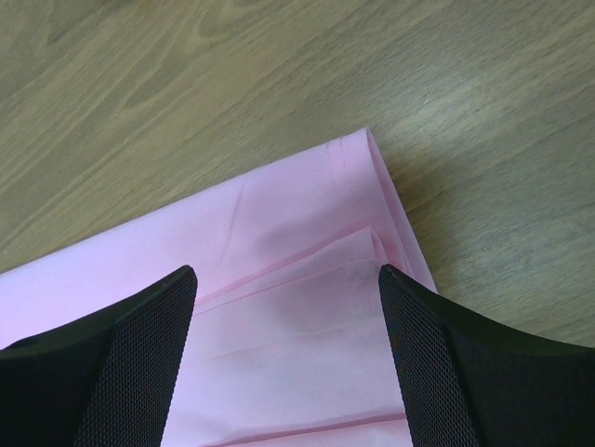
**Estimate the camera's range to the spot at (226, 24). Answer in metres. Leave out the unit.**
0.17

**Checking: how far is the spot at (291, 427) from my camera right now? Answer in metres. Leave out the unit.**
0.20

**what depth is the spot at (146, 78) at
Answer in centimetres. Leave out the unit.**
19

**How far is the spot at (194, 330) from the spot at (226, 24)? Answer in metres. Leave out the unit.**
0.16

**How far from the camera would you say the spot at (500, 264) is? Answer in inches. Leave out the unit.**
6

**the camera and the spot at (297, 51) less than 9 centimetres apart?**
no

